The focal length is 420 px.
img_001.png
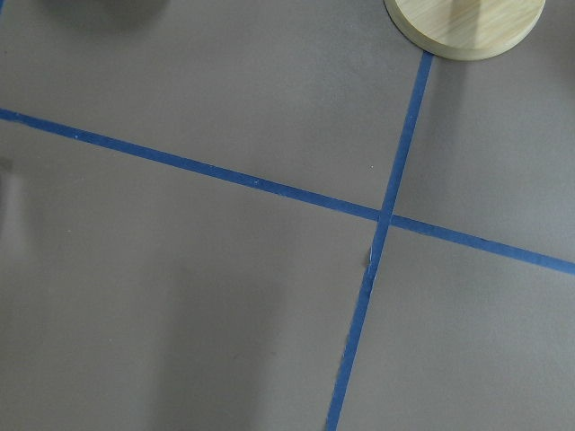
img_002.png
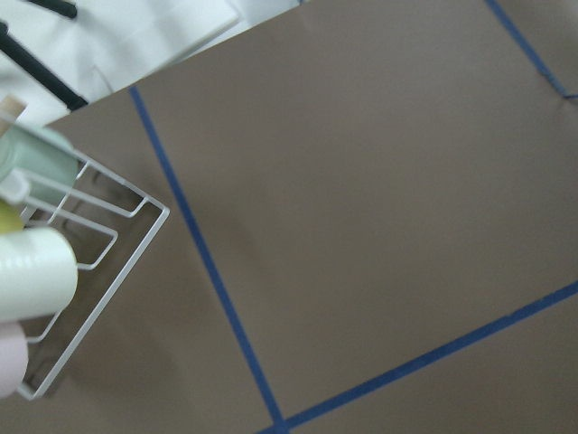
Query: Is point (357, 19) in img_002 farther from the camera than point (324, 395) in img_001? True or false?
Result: true
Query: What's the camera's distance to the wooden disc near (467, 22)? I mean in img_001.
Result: 0.376 m
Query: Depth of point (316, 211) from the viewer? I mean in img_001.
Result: 0.370 m
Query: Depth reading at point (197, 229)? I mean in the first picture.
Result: 0.370 m
